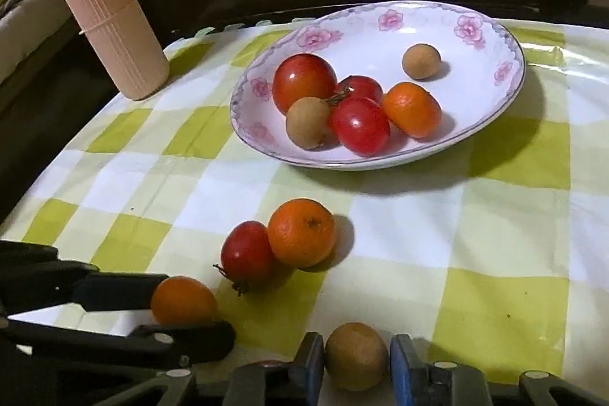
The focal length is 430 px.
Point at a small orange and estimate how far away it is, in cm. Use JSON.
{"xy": [302, 227], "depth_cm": 19.4}
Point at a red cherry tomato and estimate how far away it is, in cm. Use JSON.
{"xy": [302, 76], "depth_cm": 23.8}
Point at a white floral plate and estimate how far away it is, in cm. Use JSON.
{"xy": [362, 40], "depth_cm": 29.8}
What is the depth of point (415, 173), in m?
0.23
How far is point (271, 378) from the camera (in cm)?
10.2
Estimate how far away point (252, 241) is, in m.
0.20
